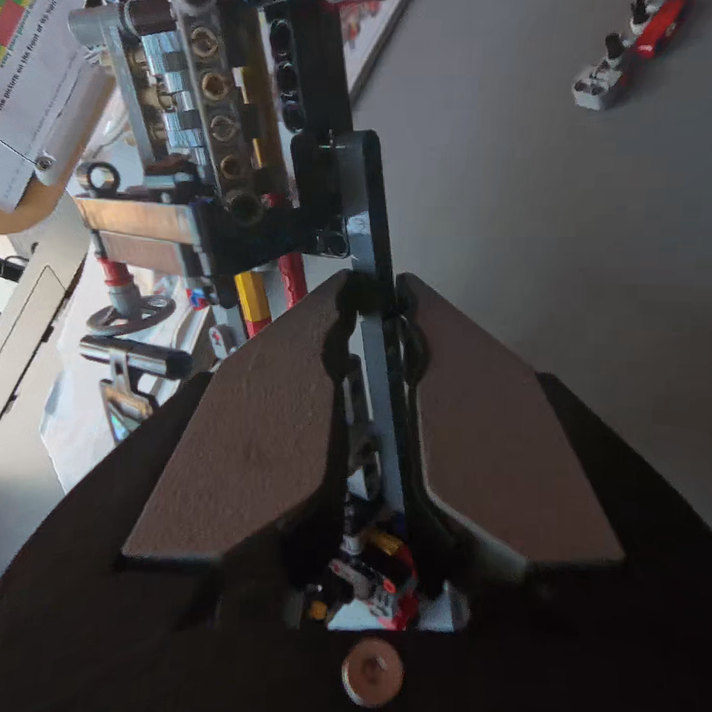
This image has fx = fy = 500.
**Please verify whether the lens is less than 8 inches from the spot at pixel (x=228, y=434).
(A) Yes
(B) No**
A

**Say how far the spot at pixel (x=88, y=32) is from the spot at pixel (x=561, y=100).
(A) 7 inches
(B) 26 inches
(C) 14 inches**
A

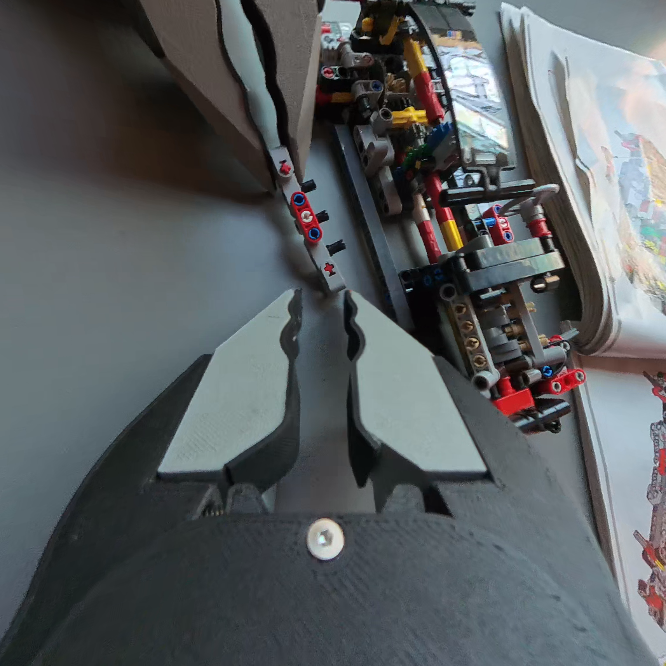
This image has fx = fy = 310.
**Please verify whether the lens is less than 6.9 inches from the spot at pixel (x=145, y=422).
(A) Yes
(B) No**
A

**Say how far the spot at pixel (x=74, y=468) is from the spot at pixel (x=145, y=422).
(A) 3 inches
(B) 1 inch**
A

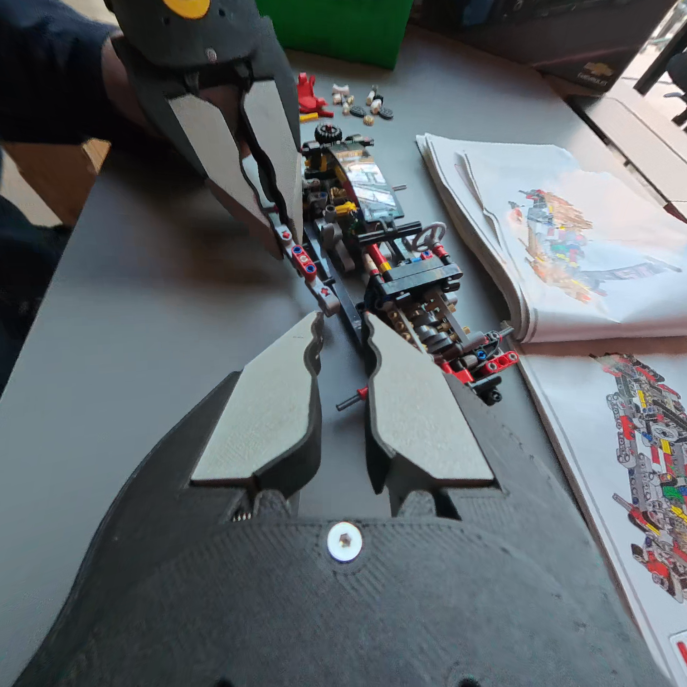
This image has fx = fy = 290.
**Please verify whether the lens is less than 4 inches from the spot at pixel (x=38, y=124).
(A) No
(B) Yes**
A

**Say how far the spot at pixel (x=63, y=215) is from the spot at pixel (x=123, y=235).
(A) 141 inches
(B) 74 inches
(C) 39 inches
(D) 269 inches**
C

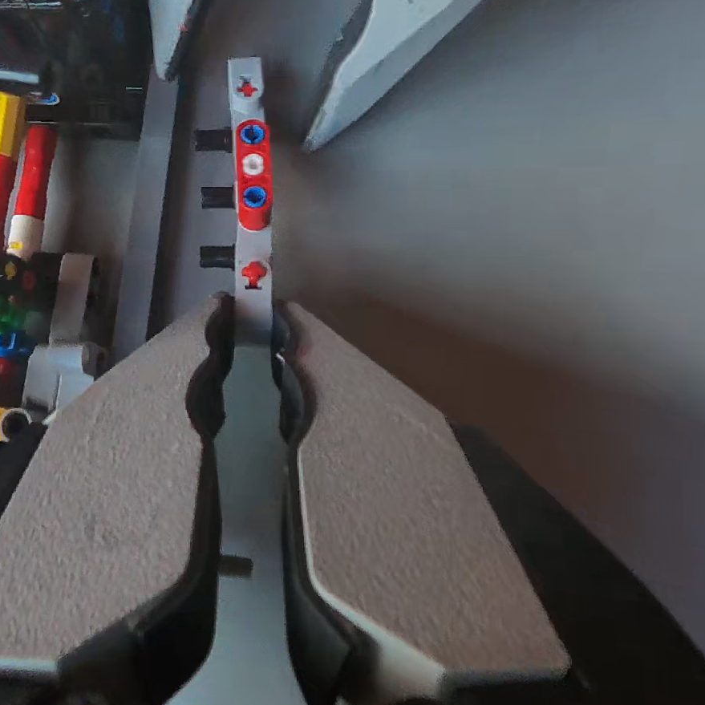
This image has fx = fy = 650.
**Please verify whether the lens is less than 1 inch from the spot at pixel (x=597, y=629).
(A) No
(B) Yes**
A

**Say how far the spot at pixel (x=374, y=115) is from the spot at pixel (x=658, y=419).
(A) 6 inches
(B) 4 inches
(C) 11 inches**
B

